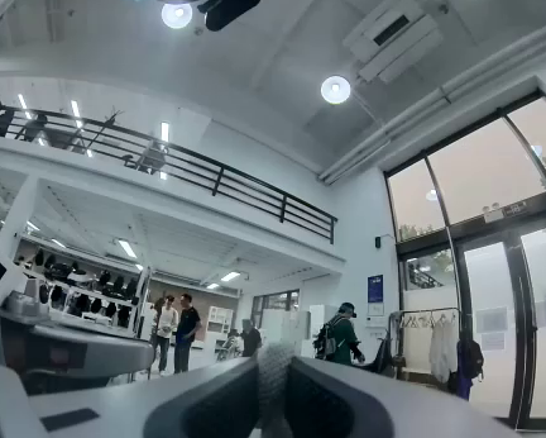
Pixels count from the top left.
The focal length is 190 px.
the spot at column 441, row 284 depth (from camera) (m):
2.14
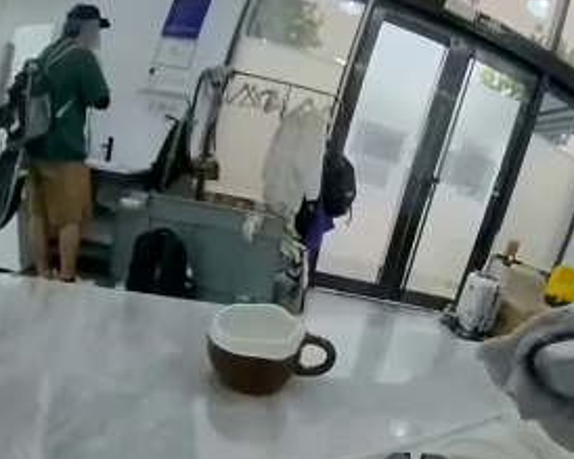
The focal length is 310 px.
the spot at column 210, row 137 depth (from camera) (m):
2.52
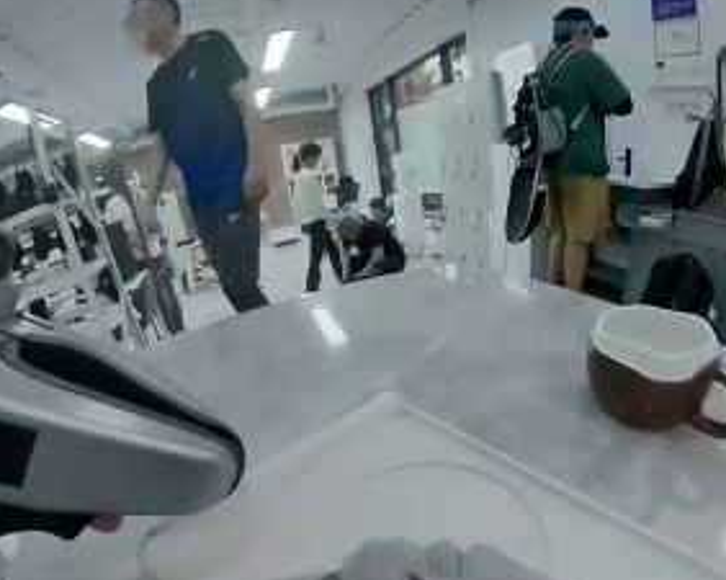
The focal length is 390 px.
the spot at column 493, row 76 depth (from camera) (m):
2.78
